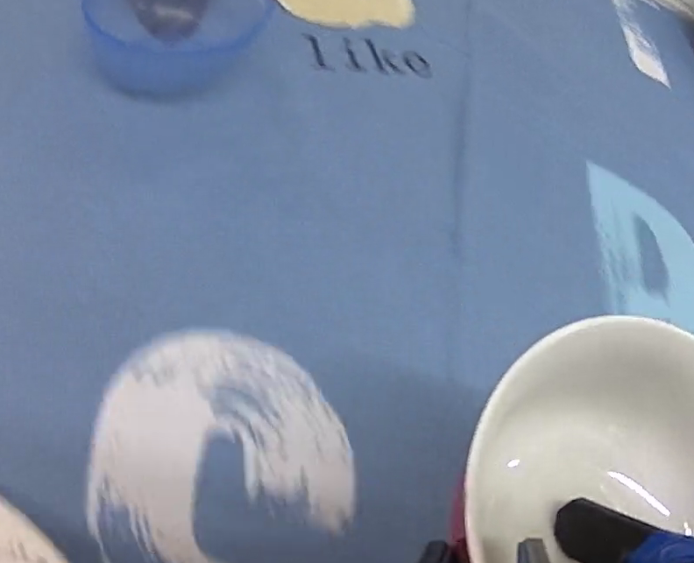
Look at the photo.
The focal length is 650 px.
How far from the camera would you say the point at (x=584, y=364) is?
The camera is 6.8in from the point at (x=584, y=364).
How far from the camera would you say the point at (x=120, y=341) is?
The camera is 9.8in from the point at (x=120, y=341).
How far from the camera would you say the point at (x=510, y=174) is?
The camera is 14.6in from the point at (x=510, y=174).
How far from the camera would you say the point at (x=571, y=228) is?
The camera is 14.2in from the point at (x=571, y=228).
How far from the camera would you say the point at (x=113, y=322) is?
The camera is 9.9in from the point at (x=113, y=322).
